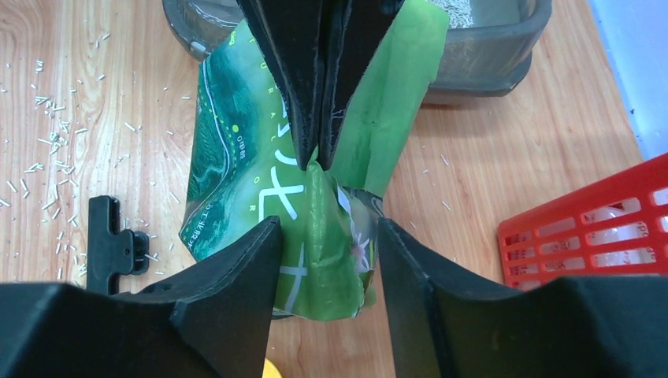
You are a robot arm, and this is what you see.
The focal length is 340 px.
Relative to my fingertips, how far to the side is the small black clip near (x=116, y=247) in centimetres? Left: 17 centimeters
In image terms, is the green bag near (x=249, y=184) left of the end effector? Yes
Along the line the hand is pointing, how far ahead of the fingertips does the small black clip near (x=116, y=247) lie in centimetres? 5 centimeters
Would the green bag near (x=249, y=184) remain out ahead of the end effector after it moves 1 centimeter forward? Yes
